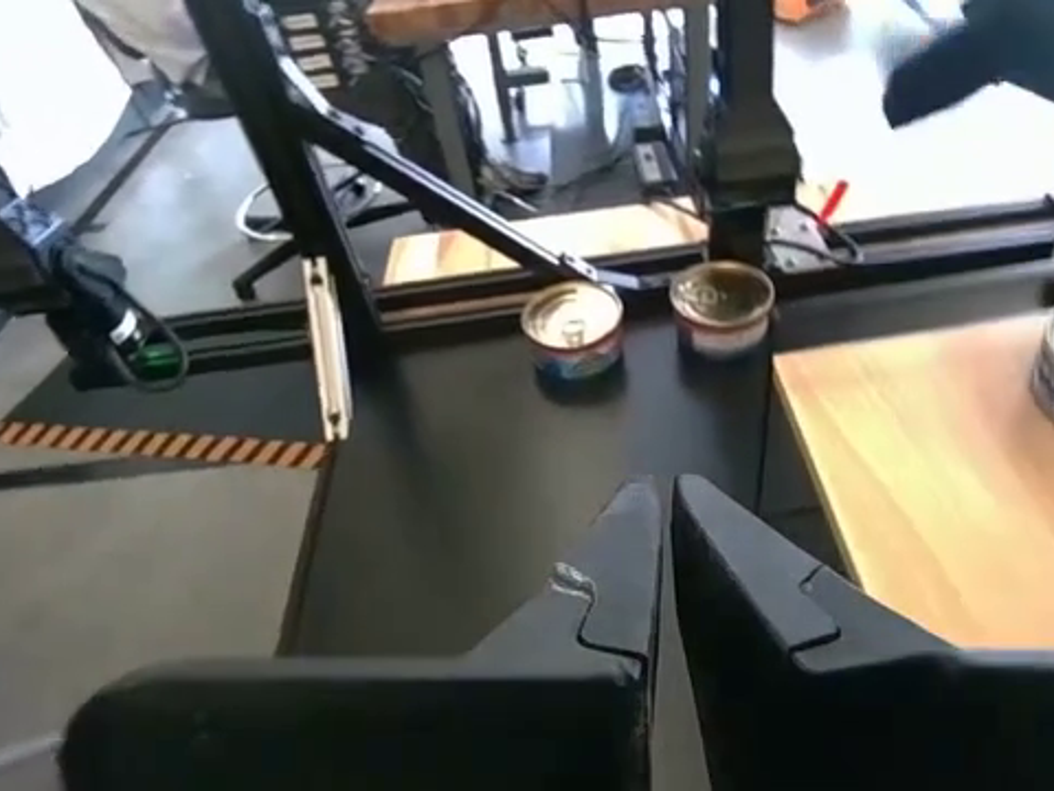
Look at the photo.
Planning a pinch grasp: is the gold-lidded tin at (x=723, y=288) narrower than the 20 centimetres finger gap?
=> yes
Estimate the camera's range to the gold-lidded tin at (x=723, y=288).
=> roughly 62.9 centimetres
